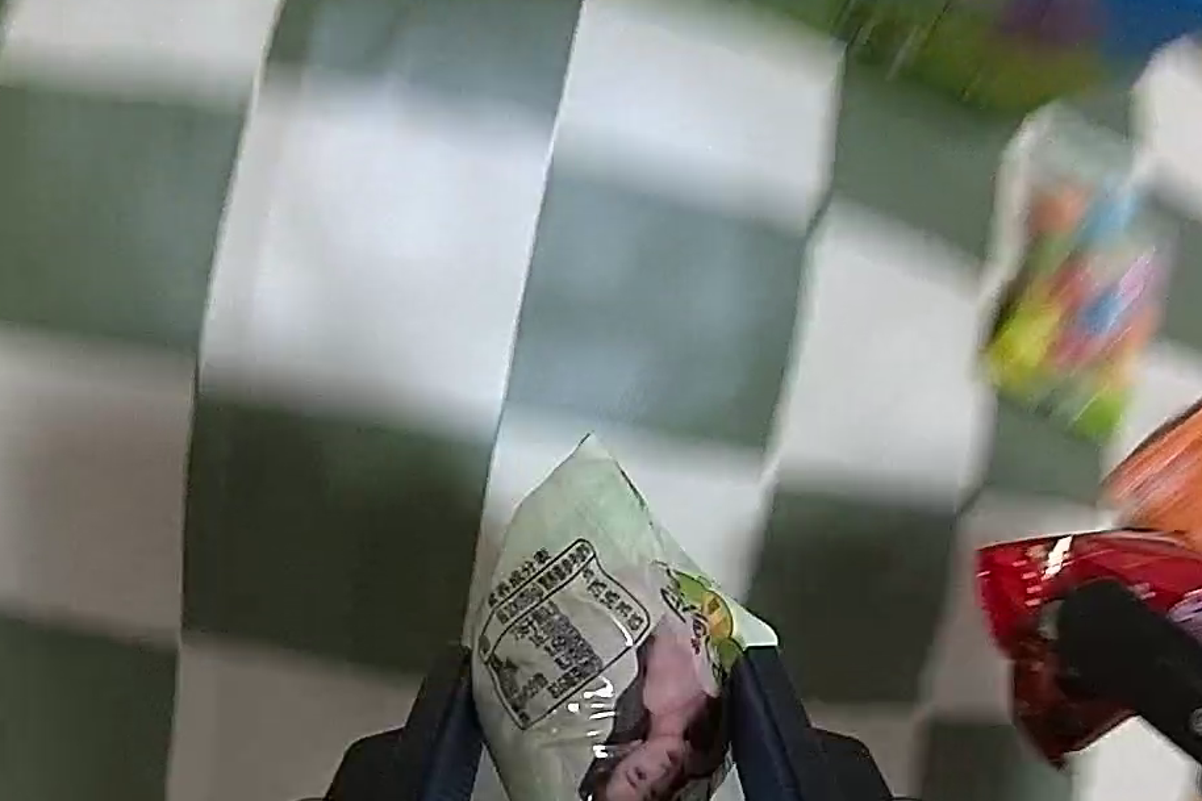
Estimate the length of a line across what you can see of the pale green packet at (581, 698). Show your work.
Actual size ≈ 3.9 cm
Opposite edges: (473, 649), (726, 763)
Size in pixels = √((726 − 473)² + (763 − 649)²) = 277 px
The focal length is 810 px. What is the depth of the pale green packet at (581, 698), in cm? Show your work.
Distance = focal length × actual size ÷ size in pixels = 810 × 3.9 ÷ 277 = 11.4 cm
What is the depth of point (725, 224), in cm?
22.5
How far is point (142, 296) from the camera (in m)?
0.189
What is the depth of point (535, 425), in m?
0.219
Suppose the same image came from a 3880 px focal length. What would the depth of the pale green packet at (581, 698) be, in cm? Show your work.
Distance = focal length × actual size ÷ size in pixels = 3880 × 3.9 ÷ 277 = 54.6 cm
